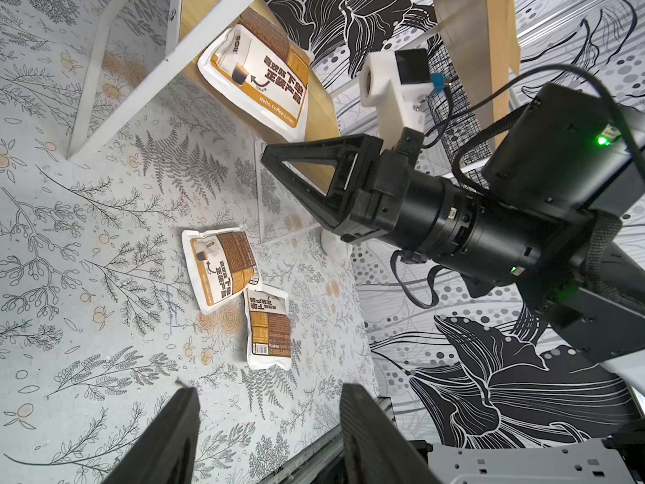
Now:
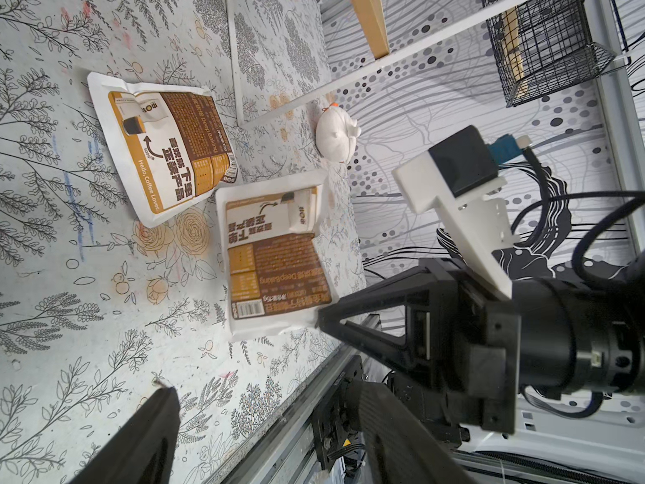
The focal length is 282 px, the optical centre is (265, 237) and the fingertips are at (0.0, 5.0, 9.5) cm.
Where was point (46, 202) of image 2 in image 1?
[157, 302]
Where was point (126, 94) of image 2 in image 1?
[199, 239]
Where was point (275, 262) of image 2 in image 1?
[277, 326]
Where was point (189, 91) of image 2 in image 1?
[232, 230]
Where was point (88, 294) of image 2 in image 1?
[172, 354]
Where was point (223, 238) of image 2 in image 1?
[248, 316]
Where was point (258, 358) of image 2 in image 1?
[270, 416]
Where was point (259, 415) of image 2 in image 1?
[270, 463]
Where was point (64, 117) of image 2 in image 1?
[168, 255]
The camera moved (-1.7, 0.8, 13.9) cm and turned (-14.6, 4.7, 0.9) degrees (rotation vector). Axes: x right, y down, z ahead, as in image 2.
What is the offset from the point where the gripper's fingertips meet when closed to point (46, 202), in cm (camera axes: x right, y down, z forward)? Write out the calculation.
Match in image 1: (157, 302)
Lens distortion: small
Corrected for the turn = (157, 302) rotated by (14.6, -4.7, -0.9) degrees = (133, 232)
Shift in x = 133 − 46 = 87 px
Pixels from centre = 133 − 265 = -132 px
Depth = (focal length × move right − pixels from centre × move ahead) / shift = (282 × (-1.7) − (-132) × 13.9) / 87 = (-479.4 − (-1834.8)) / 87 = 1355.4 / 87 = 15.6 cm
Right of the camera = (x − centre x) × depth / focal length = (46 − 265) × 15.6 / 282 = -12.1 cm
Down from the camera = (y − centre y) × depth / focal length = (202 − 237) × 15.6 / 282 = -1.9 cm
From the fingertips = (right, down, depth) − fingertips = (-12.1, -1.9, 15.6) − (0.0, 5.0, 9.5) = (-12.1, -6.9, 6.1) cm
Between the fingers? no
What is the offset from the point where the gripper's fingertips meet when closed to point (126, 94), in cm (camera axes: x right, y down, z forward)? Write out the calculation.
Match in image 1: (199, 239)
Lens distortion: small, but non-square pixels can throw off triangulation
Depth ≈ 19.4 cm
Right of the camera ≈ -9.6 cm
Down from the camera ≈ -9.2 cm
From the fingertips = (right, down, depth) − fingertips = (-9.6, -9.2, 19.4) − (0.0, 5.0, 9.5) = (-9.6, -14.2, 9.9) cm
Between the fingers? no
